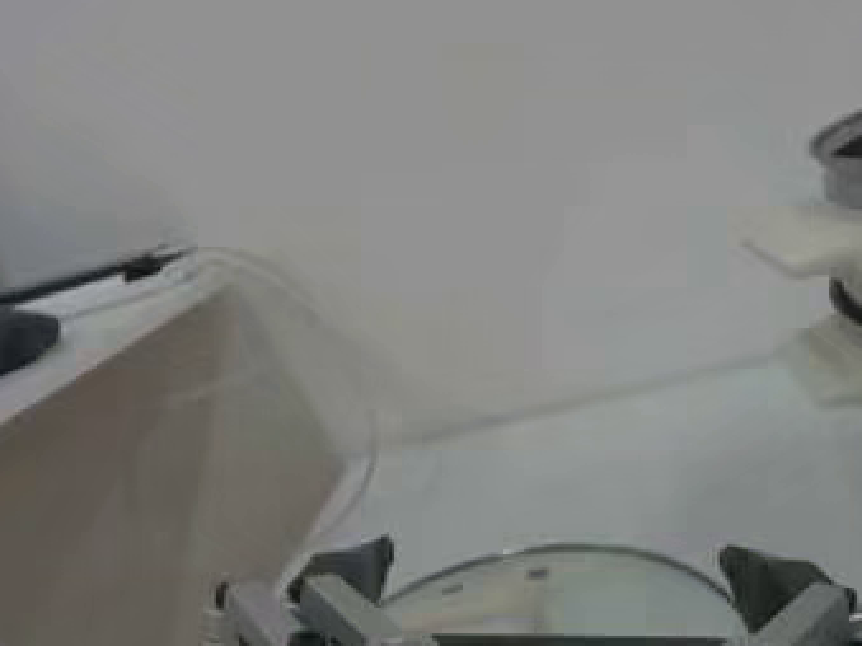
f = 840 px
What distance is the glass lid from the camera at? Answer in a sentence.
Measured from the camera, the glass lid is 0.509 m away.
